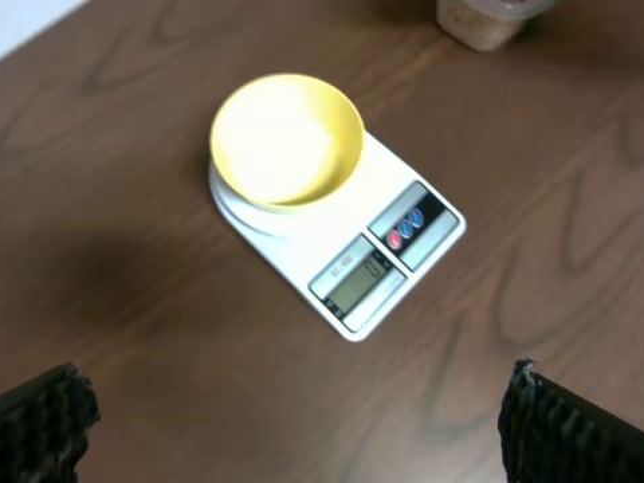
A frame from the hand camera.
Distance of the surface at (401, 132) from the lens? Its depth is about 440 mm.
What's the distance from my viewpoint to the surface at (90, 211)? It's about 397 mm away.
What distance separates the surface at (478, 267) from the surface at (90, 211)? Around 359 mm.
